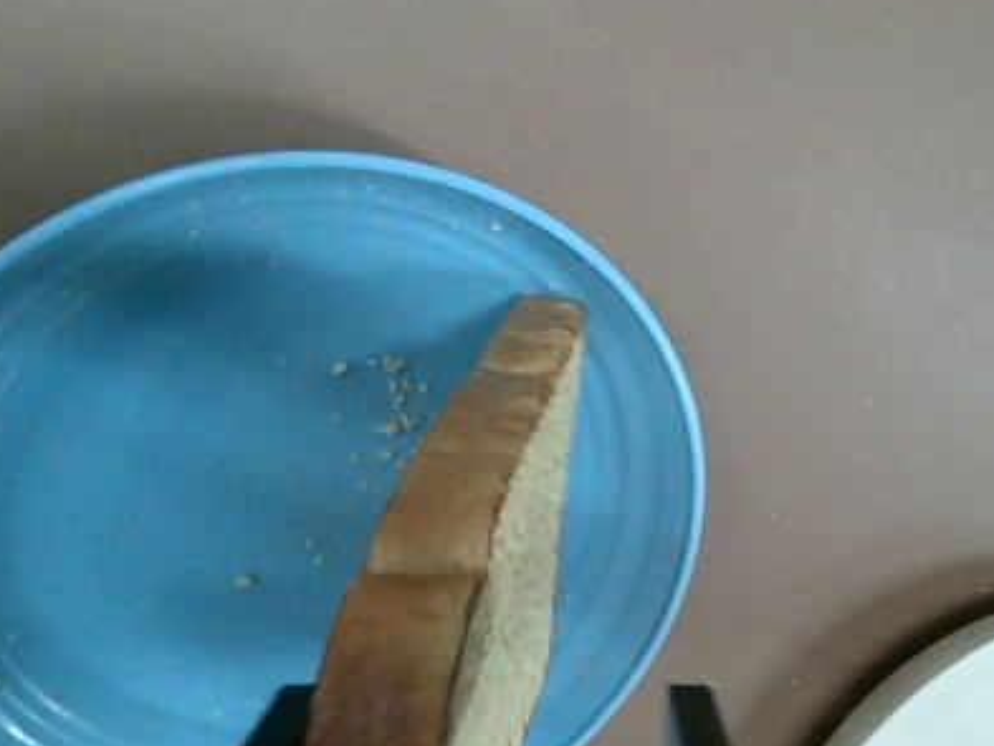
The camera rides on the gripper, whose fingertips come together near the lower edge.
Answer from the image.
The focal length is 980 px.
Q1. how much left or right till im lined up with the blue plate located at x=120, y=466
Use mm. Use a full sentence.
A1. For the fingers to line up with the blue plate located at x=120, y=466, the hand should shift 93 mm left.

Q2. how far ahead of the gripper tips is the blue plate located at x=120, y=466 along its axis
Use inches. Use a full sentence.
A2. Along where the gripper points, the separation between its tips and the blue plate located at x=120, y=466 is 2.7 in.

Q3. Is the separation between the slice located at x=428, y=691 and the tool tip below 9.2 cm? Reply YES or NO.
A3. YES

